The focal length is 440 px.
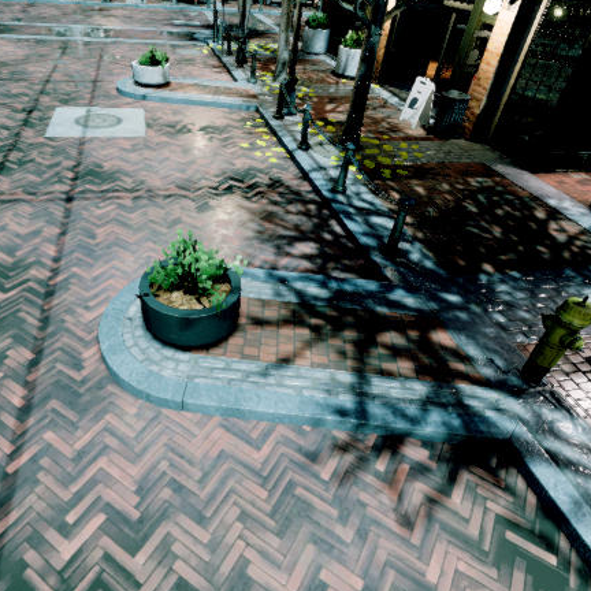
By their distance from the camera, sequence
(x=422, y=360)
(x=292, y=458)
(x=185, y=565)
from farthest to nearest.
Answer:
(x=422, y=360) > (x=292, y=458) > (x=185, y=565)

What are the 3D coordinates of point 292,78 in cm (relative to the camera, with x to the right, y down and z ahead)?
(-14, -511, 1043)

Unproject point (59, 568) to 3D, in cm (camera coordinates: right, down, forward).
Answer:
(-162, 187, 280)

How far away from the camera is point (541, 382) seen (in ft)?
15.6

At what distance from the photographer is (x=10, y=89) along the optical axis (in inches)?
425

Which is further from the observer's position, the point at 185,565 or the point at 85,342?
the point at 85,342

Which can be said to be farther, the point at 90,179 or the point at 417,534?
the point at 90,179

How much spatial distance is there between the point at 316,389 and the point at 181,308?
151 centimetres

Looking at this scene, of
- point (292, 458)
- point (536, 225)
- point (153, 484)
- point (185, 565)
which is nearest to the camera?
point (185, 565)

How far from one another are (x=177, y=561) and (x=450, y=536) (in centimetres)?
206

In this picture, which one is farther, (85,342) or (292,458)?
(85,342)

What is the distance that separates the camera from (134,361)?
4108 millimetres

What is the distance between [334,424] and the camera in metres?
4.02

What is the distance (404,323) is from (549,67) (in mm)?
7105

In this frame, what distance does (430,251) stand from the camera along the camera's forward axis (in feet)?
21.7

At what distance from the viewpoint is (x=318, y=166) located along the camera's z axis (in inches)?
339

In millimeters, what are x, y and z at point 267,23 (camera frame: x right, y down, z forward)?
(-1680, -15075, 24437)

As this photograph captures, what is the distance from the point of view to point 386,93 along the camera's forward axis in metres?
13.7

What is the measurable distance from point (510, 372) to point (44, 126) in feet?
32.4

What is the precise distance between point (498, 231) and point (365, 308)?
10.9ft

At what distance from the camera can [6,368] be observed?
3.98 m

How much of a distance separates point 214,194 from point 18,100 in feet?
22.6

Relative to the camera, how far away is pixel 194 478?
3467 millimetres
